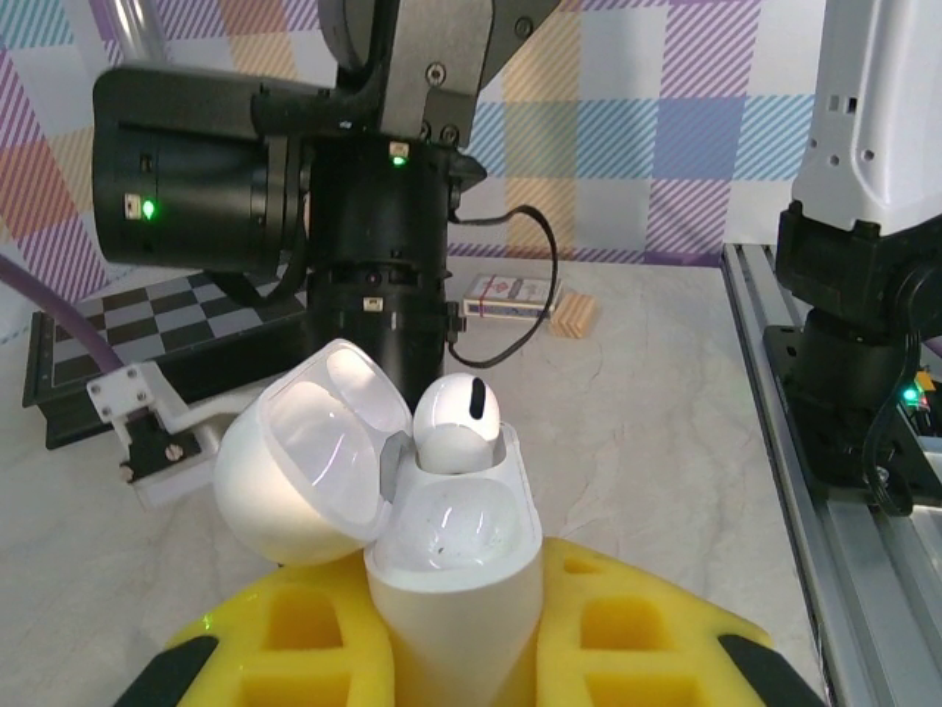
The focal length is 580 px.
<question>What's the minimum gripper opening that fits around the small wooden block at pixel [577, 312]? Answer in a sentence.</question>
<answer>I'd put it at 0.035 metres.</answer>
<question>What distance is the small wooden block at pixel [577, 312] from the camera at? Tell me briefly.</question>
<answer>About 0.535 metres.</answer>
